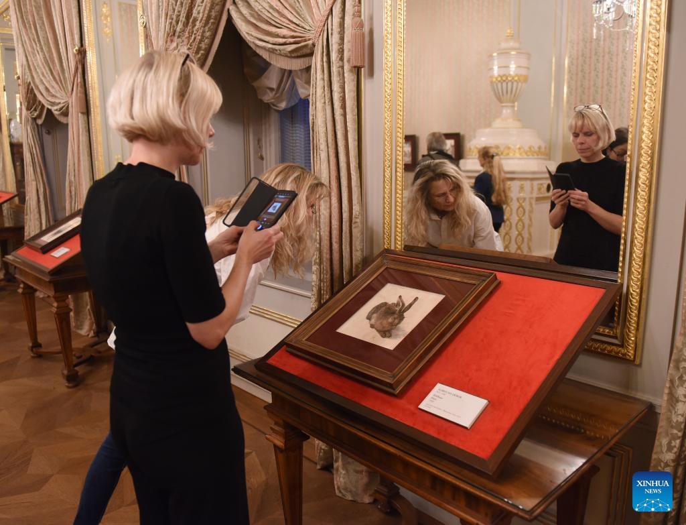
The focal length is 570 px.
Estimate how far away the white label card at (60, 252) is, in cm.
414.5
